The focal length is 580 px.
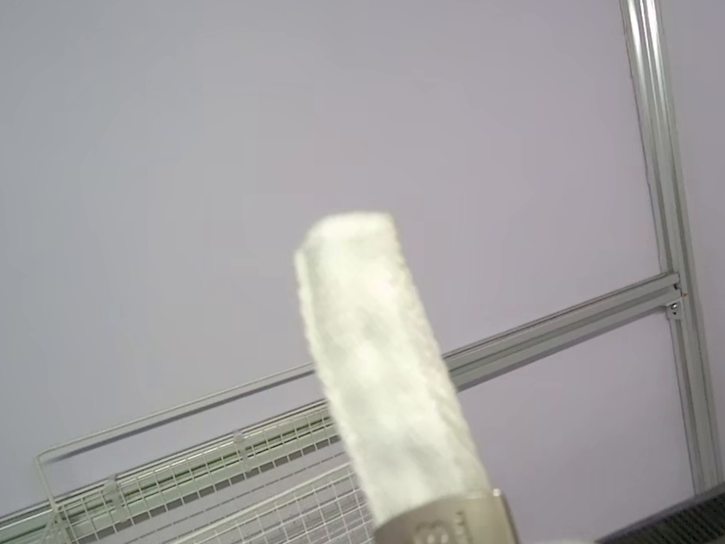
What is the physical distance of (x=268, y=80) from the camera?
0.57 m

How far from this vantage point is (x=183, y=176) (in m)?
0.55

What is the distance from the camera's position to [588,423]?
677 mm

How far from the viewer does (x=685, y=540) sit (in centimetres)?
10.4

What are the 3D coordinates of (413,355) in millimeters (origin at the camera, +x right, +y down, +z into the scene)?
(8, 11, 83)

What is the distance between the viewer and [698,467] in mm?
720

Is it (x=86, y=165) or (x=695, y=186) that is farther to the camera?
(x=695, y=186)

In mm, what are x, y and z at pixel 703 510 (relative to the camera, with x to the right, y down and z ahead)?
(70, 46, 104)

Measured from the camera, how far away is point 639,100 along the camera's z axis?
0.69m

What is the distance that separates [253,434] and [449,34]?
1.369 feet

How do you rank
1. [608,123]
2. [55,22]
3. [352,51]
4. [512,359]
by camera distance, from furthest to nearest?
[608,123] > [512,359] > [352,51] > [55,22]

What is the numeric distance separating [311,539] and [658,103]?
61.4cm

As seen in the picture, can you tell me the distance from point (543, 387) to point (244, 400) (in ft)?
1.08

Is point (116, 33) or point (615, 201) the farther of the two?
point (615, 201)

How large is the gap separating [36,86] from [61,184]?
68 mm

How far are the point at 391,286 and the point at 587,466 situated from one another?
2.269ft

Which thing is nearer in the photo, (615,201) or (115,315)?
(115,315)

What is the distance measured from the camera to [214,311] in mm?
556

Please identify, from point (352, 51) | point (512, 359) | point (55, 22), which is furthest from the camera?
point (512, 359)

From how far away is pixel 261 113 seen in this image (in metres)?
0.57

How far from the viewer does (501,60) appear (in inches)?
25.16

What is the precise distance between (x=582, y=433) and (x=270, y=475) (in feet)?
1.23

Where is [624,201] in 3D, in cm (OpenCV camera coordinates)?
(32.7, -8.5, 69.0)
